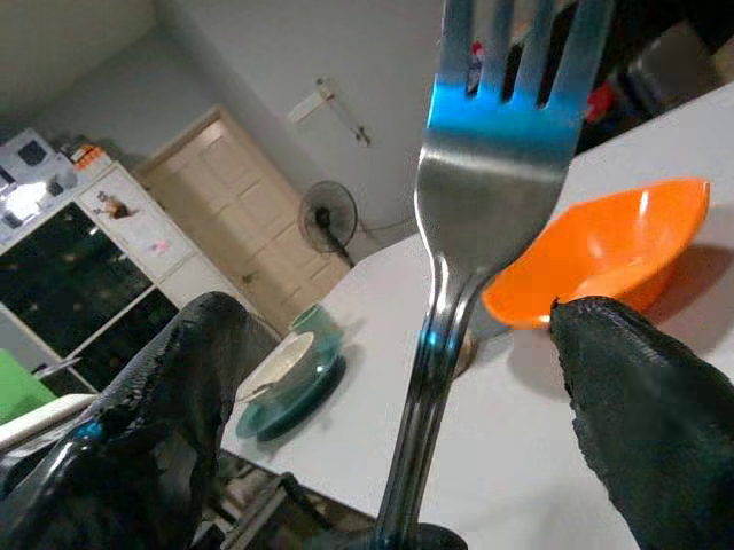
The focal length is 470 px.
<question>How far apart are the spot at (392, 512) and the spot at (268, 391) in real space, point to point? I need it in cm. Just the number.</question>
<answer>63.7</answer>
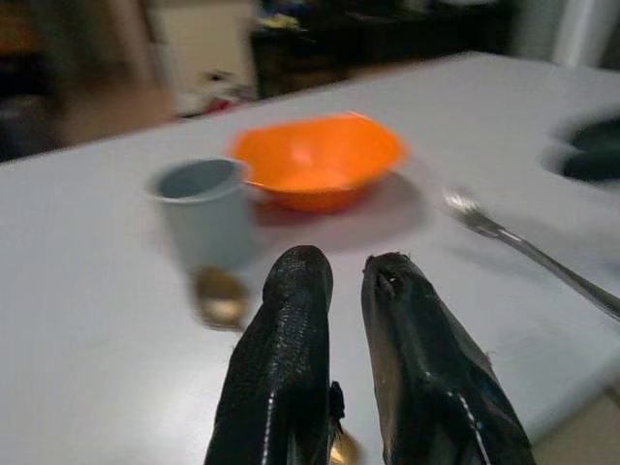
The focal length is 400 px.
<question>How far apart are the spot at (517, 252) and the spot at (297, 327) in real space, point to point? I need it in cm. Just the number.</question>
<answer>32.8</answer>
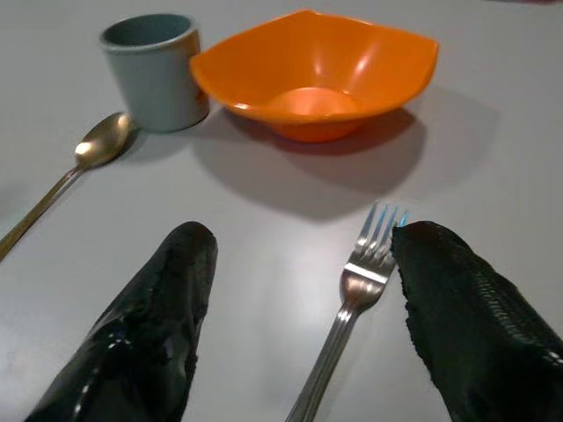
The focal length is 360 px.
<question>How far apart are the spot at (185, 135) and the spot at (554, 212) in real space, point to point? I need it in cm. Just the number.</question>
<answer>29.5</answer>
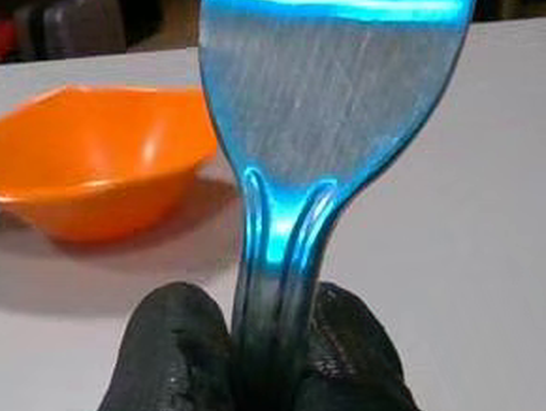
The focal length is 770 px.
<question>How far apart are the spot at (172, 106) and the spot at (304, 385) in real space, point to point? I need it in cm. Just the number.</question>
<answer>43.3</answer>
